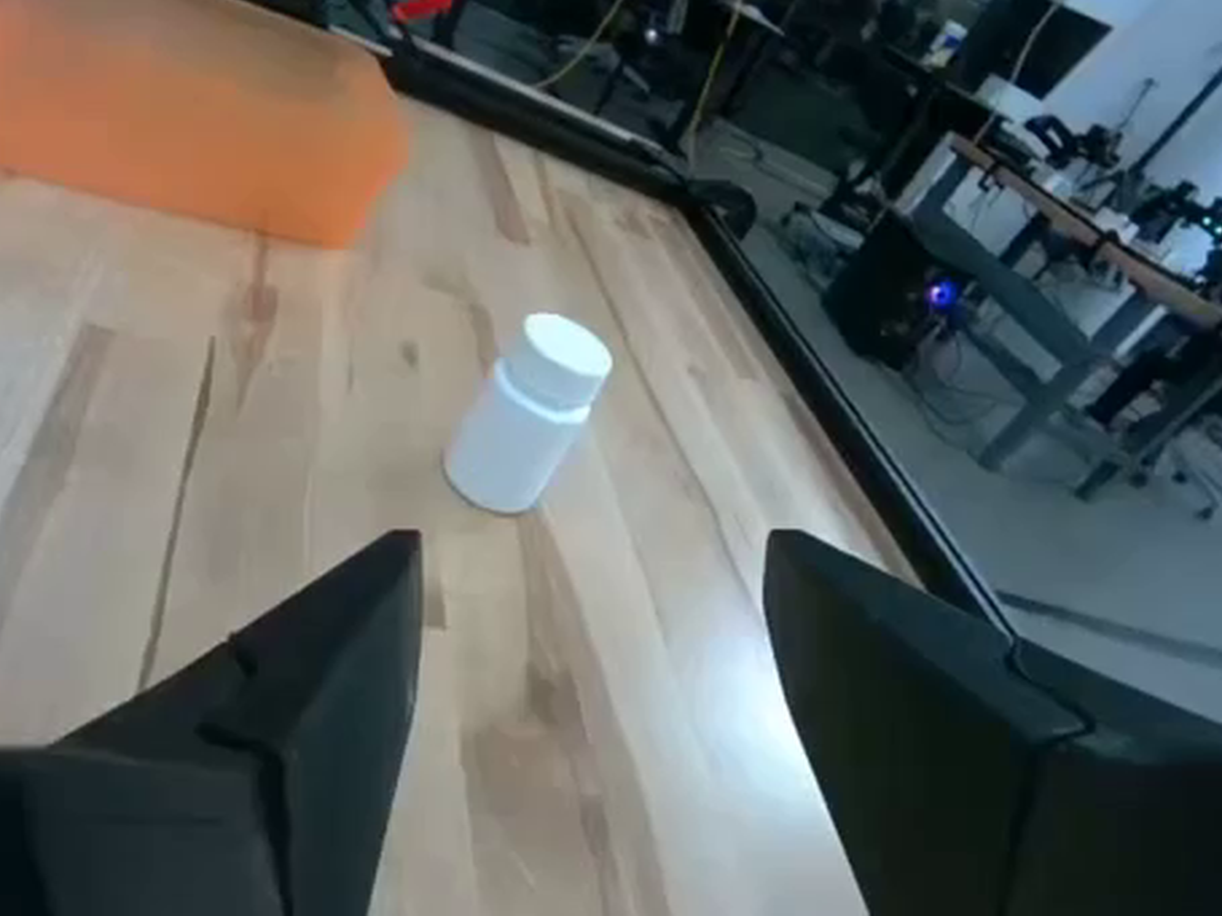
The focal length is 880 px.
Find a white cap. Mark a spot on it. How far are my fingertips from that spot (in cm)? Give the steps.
Where the fingertips would meet: pixel (614, 576), depth ~ 10.9 cm
White cap: pixel (557, 361), depth ~ 30.0 cm
Ahead = object depth - fingertip depth = 30.0 - 10.9 = 19.1 cm
Right of the fingertips ~ -0.1 cm
Down from the fingertips ~ -4.1 cm
Distance = sqrt(ahead**2 + right**2 + down**2) = sqrt(19.1**2 + (-0.1)**2 + (-4.1)**2) = 19.5 cm
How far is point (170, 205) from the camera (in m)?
0.392
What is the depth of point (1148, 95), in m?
3.591
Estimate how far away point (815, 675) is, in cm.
9.2
